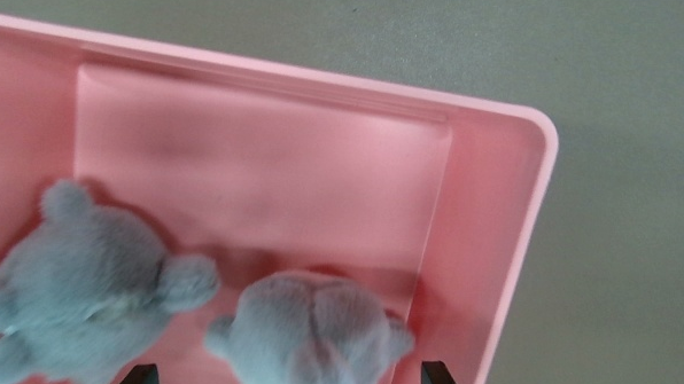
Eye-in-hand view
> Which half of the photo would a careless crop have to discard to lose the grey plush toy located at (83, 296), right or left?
Left.
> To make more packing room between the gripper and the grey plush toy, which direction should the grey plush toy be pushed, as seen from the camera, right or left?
Left.
